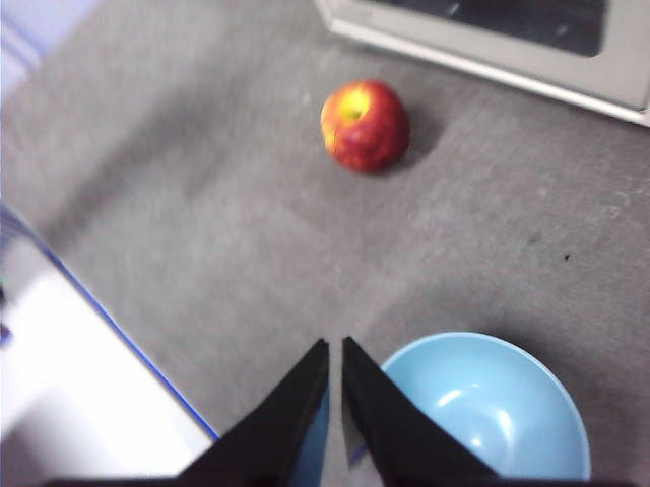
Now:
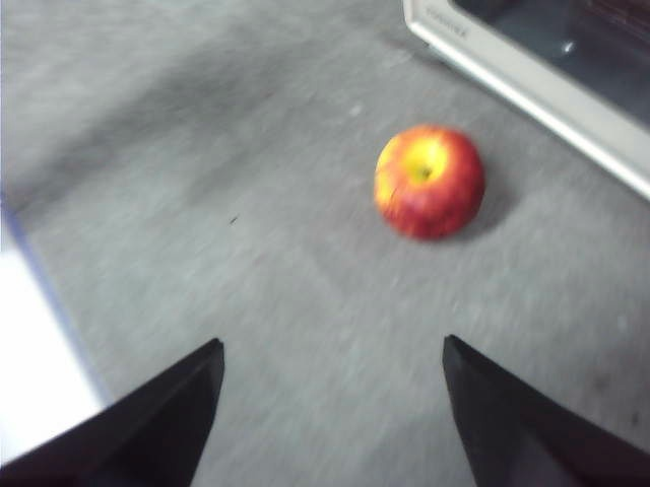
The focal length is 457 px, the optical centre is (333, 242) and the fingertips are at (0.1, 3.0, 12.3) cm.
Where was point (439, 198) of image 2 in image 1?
[369, 127]
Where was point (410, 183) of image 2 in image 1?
[346, 123]
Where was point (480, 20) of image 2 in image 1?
[386, 5]
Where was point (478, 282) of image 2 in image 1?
[425, 193]
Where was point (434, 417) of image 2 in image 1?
[407, 299]
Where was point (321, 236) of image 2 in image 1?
[296, 195]
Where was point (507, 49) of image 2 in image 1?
[411, 19]
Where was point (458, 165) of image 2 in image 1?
[378, 100]
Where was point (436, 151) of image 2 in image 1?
[360, 96]
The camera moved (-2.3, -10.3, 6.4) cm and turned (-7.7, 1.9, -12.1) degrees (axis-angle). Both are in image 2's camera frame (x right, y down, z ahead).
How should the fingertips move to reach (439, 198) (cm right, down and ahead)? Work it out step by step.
Match in image 1: (369, 127)
Lens distortion: small
With the camera's turn undone = (369, 127) rotated by (7.7, -1.9, 12.1) degrees = (386, 69)
Shift in y = 69 - 198 = -129 px
Pixels from centre = 69 - 242 = -173 px
Depth = (focal length * move down - pixels from centre * move ahead) / shift = (457 * (-10.3) - (-173) * 6.4) / (-129) = (-4707.1 - (-1107.2)) / (-129) = -3599.9 / (-129) = 27.9 cm
Right of the camera = (x - centre x) * depth / focal length = (439 - 333) * 27.9 / 457 = 6.5 cm
Down from the camera = (y - centre y) * depth / focal length = (198 - 242) * 27.9 / 457 = -2.7 cm
From the fingertips = (right, down, depth) - fingertips = (6.5, -2.7, 27.9) - (0.1, 3.0, 12.3) = (6.4, -5.7, 15.6) cm
Would the fingertips close on that exact spot? no
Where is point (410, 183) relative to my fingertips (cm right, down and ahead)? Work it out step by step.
Match in image 1: (346, 123)
Lens distortion: small
With the camera's turn undone = (346, 123) rotated by (7.7, -1.9, 12.1) degrees = (364, 59)
Shift in y = 59 - 183 = -124 px
Pixels from centre = 59 - 242 = -183 px
Depth = (focal length * move down - pixels from centre * move ahead) / shift = (457 * (-10.3) - (-183) * 6.4) / (-124) = (-4707.1 - (-1171.2)) / (-124) = -3535.9 / (-124) = 28.5 cm
Right of the camera = (x - centre x) * depth / focal length = (410 - 333) * 28.5 / 457 = 4.8 cm
Down from the camera = (y - centre y) * depth / focal length = (183 - 242) * 28.5 / 457 = -3.7 cm
From the fingertips = (right, down, depth) - fingertips = (4.8, -3.7, 28.5) - (0.1, 3.0, 12.3) = (4.7, -6.7, 16.2) cm
Would the fingertips close on that exact spot? no
